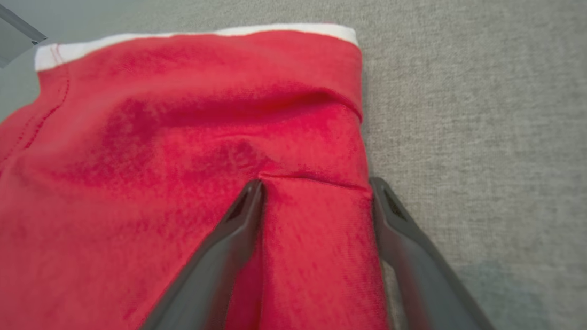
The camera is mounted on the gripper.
If you measured straight from the spot at pixel [437, 64] to the spot at pixel [406, 182] with a ruler, what would you get? In millimeters, please. Roughly is fine. Digits only.
50
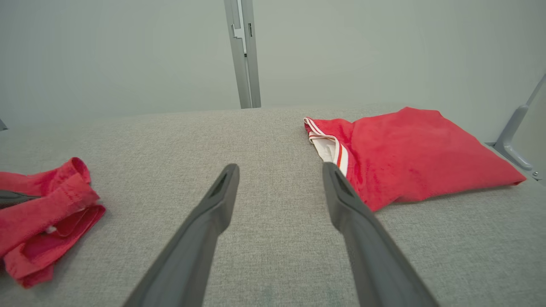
If you measured straight from the spot at pixel [420, 268] to the spot at pixel [108, 240] with a ruler, what would you get? In millimeters, please. Roughly is fine. Digits only.
280
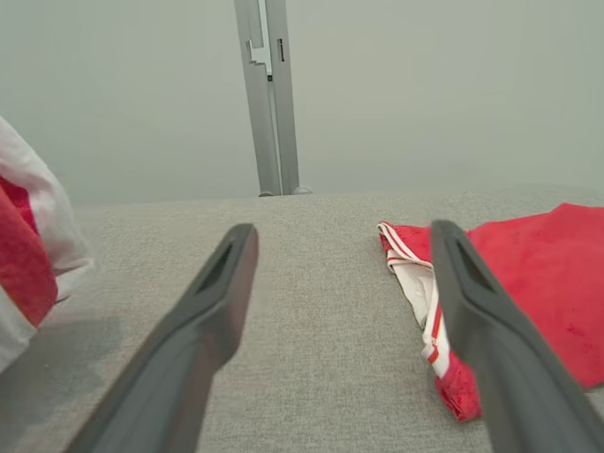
If you measured straight from the spot at pixel [272, 20] to the spot at pixel [544, 389] with a ruler, what would you get? In millimeters, please. Roughly is fine. Digits only.
701
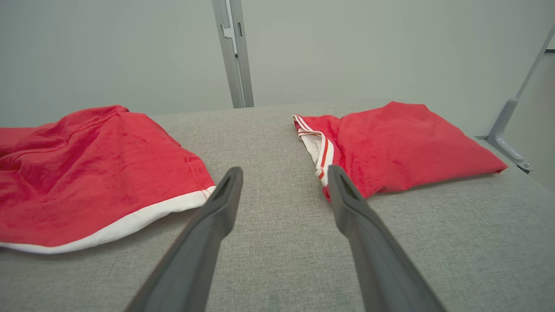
If you measured straight from the spot at pixel [64, 18] to the spot at pixel [72, 239] with a ruler, what would you get? In millimeters, please. Roughly is fine. Digits only.
737
